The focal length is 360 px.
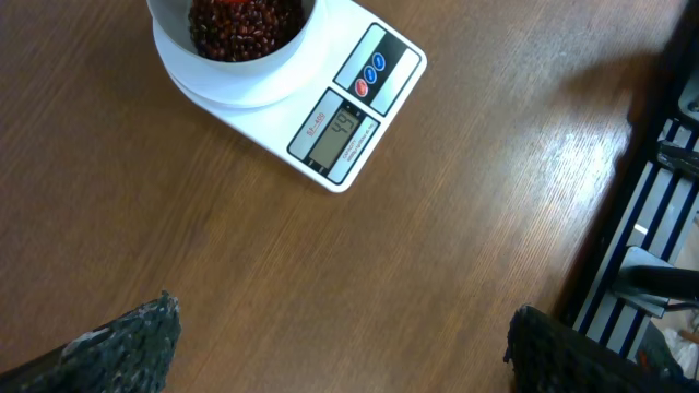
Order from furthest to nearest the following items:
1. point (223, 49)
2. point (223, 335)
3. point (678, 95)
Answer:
point (678, 95), point (223, 335), point (223, 49)

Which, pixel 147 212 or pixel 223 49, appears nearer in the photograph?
pixel 223 49

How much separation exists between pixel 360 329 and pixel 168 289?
0.17 m

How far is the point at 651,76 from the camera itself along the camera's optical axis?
35.1 cm

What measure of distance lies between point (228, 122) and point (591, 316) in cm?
35.4

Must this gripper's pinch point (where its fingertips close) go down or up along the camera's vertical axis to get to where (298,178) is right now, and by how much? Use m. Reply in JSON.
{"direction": "up", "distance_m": 0.050}

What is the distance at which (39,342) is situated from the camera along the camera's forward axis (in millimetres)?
294

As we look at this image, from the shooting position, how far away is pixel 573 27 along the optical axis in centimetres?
35.2

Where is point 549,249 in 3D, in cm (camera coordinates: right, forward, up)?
(18.6, 32.8, -4.9)

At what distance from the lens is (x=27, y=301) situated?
0.975ft

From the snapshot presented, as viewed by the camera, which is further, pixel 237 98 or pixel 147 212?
pixel 147 212

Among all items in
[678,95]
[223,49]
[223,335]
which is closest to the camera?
[223,49]

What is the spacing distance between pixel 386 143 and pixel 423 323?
0.17 metres

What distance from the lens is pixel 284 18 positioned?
0.27 meters

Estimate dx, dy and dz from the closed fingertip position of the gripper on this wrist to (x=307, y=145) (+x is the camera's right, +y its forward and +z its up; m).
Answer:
(-0.035, 0.208, 0.078)

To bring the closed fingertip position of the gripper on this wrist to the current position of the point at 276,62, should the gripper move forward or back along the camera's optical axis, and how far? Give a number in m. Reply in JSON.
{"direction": "forward", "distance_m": 0.171}

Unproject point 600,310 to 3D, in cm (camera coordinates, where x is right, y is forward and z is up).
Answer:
(21.8, 30.6, -9.9)

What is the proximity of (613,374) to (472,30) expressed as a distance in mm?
351

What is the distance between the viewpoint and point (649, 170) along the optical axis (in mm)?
323

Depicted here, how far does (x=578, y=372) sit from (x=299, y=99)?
0.28 meters

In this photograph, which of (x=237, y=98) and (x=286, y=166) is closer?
(x=237, y=98)

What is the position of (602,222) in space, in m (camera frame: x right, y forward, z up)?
(0.240, 0.334, -0.024)

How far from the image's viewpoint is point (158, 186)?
12.31 inches

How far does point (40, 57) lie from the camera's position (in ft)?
1.05

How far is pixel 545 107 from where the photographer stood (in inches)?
13.44

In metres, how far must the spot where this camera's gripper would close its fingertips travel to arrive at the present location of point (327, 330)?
0.23

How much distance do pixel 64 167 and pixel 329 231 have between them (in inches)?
9.47
